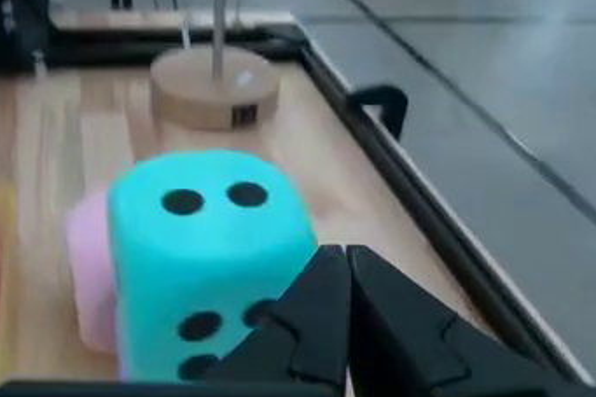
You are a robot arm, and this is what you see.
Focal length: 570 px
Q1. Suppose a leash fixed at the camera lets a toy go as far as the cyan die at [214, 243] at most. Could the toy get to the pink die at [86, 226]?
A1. no

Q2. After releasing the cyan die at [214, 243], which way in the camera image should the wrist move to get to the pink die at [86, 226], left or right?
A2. left

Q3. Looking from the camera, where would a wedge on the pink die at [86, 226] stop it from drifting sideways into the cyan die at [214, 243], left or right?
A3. right

